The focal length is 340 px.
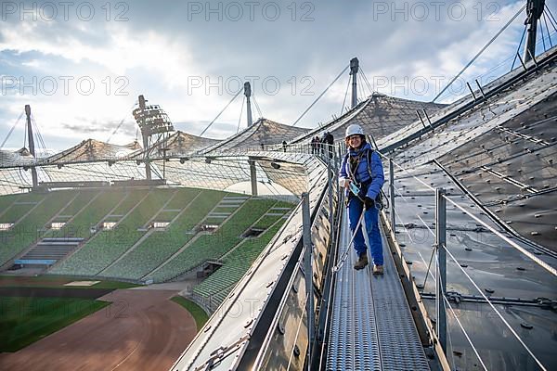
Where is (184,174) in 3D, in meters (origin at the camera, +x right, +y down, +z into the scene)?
(-9.54, -1.08, 34.41)

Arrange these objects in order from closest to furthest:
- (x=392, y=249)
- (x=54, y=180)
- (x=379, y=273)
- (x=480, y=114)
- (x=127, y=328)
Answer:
(x=379, y=273), (x=392, y=249), (x=480, y=114), (x=127, y=328), (x=54, y=180)

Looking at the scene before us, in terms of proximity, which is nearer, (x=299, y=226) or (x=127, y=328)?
(x=299, y=226)

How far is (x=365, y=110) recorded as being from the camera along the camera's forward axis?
69.6 feet

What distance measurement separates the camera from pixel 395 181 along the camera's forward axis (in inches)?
228

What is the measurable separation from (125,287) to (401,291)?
2006 cm

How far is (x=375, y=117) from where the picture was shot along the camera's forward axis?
2094 centimetres

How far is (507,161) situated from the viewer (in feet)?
14.2

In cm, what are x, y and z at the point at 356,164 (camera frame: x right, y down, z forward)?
(60, -16, 261)

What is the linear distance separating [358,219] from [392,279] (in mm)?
498

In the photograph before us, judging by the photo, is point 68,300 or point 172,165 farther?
point 172,165

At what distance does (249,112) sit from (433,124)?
31.3 meters

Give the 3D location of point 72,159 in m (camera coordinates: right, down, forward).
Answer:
(-19.77, -2.54, 32.66)

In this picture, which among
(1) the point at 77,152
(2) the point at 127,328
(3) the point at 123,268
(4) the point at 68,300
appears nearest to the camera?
(2) the point at 127,328

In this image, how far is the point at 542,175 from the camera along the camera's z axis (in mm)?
3662

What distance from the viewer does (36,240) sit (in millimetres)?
26969

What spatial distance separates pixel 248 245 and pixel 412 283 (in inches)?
758

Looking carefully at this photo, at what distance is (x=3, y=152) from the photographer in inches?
1286

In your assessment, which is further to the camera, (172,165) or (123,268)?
(172,165)

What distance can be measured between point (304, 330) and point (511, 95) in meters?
7.69

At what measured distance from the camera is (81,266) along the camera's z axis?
2255 centimetres

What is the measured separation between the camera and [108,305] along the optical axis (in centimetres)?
1659

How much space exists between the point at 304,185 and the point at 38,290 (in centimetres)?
1687
